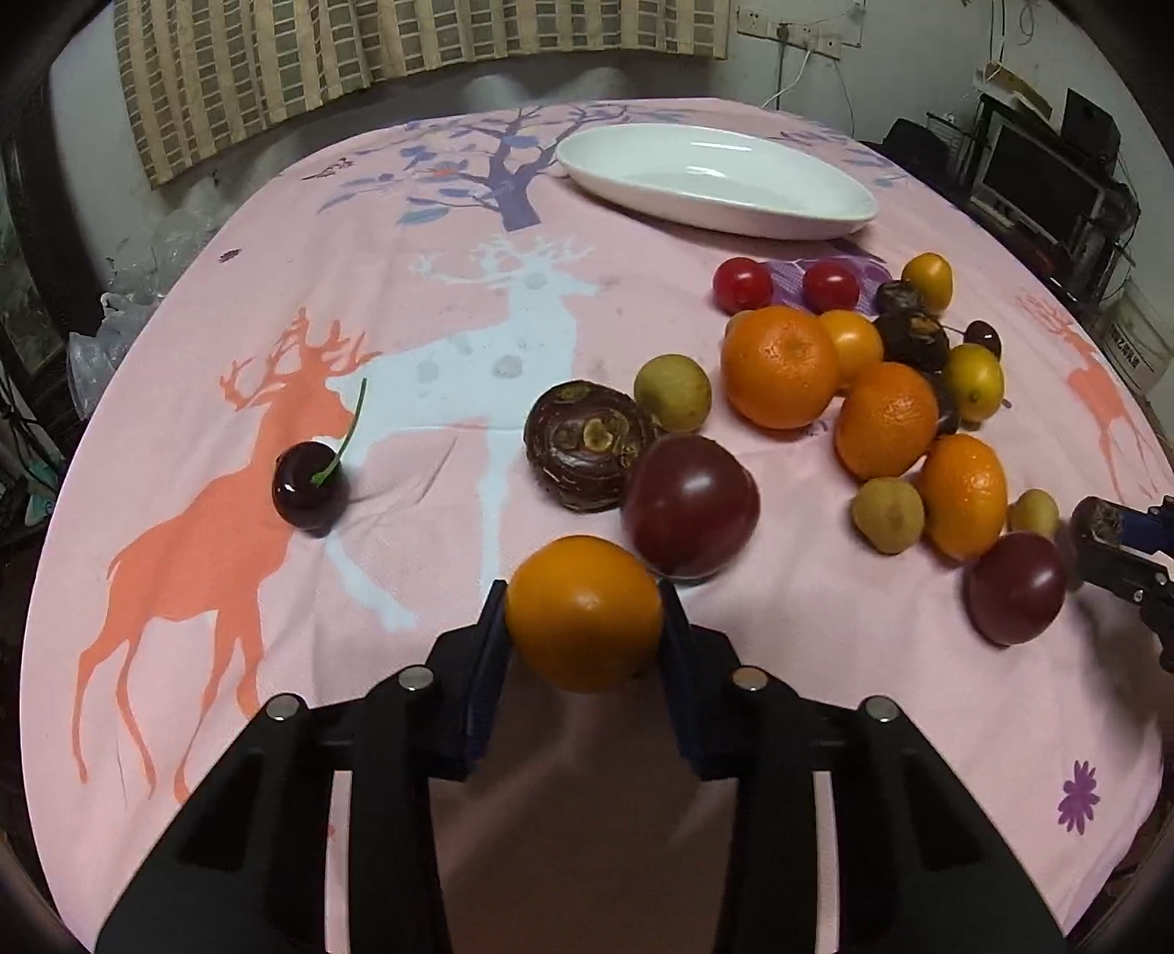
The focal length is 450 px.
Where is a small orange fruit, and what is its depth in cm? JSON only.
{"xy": [585, 613], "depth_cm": 9.2}
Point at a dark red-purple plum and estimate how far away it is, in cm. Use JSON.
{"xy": [690, 503], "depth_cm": 11.0}
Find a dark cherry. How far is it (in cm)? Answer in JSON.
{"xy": [310, 485], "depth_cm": 12.7}
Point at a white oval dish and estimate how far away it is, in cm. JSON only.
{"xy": [716, 180], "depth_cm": 30.9}
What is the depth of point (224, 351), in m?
0.20
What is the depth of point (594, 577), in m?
0.10
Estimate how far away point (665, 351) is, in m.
0.18
